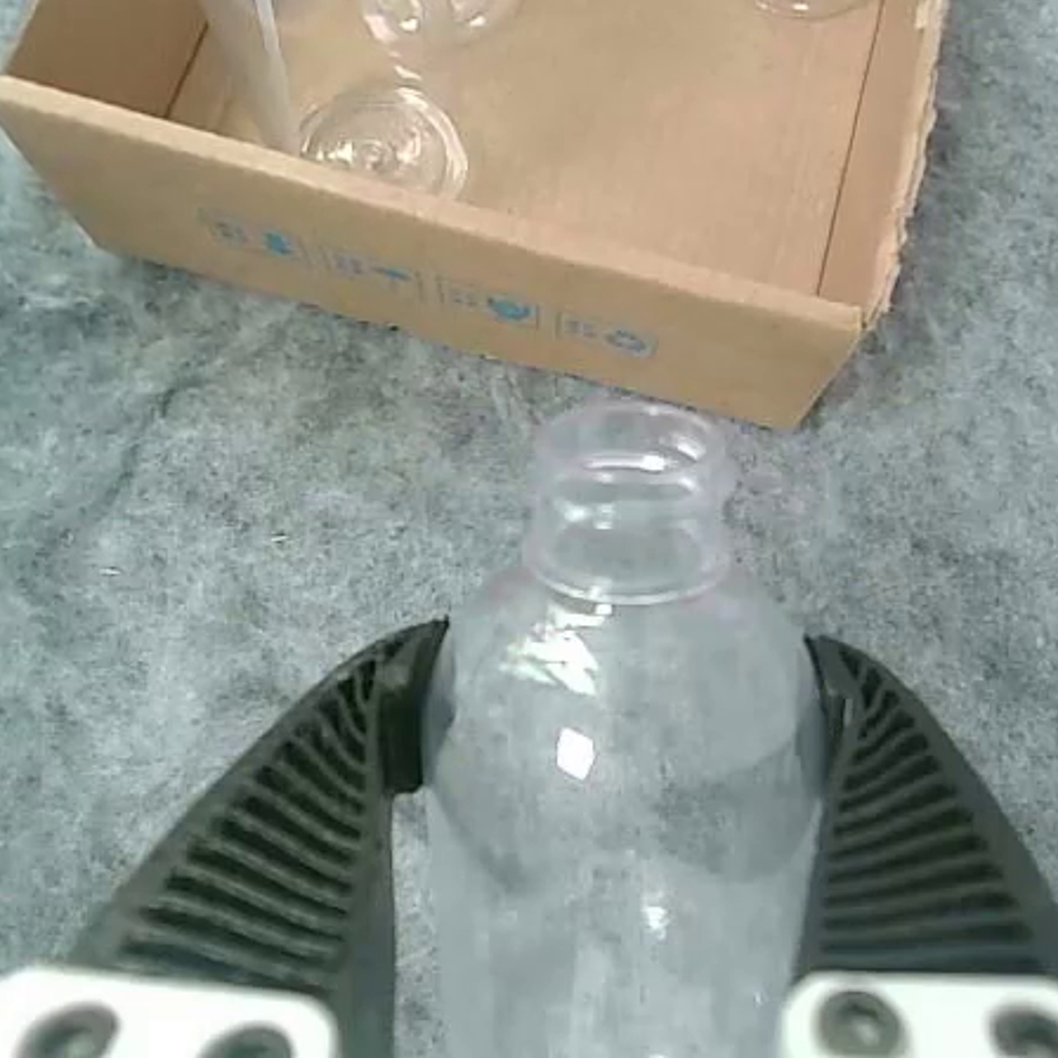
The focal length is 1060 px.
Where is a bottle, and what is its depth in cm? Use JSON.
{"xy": [627, 721], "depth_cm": 11.8}
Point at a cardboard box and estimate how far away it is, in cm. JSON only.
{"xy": [678, 225], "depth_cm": 23.5}
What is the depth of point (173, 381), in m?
0.221
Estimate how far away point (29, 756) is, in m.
0.200
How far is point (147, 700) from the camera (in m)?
0.203
